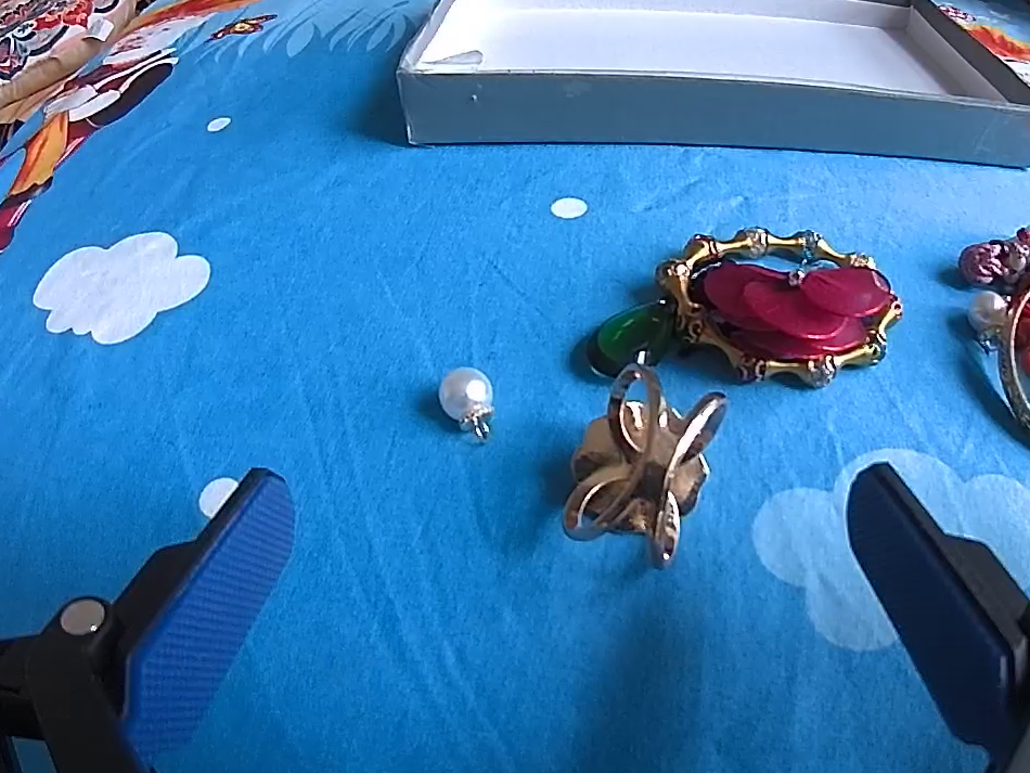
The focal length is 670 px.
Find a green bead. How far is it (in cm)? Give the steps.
Pixel: (636, 334)
Opposite edges: (586, 355), (674, 324)
Span in the image = sqrt((674 - 586)**2 + (355 - 324)**2) = 93 px
Real span ~ 2.7 cm
Distance from the camera = focal length * real span / span in the image = 670 * 2.7 / 93 = 19.5 cm
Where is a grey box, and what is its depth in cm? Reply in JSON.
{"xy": [528, 51], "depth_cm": 33.3}
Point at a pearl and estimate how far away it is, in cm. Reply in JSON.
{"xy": [467, 394], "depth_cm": 16.3}
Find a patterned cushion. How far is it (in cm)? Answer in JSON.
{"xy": [40, 36], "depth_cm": 56.4}
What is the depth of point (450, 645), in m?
0.12
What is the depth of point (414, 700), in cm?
11.6
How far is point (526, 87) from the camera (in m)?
0.25
